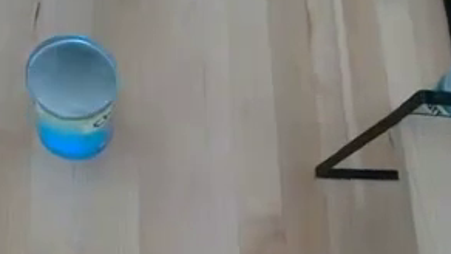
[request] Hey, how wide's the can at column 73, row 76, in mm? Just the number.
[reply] 60
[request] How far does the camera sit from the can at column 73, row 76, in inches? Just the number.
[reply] 15.1
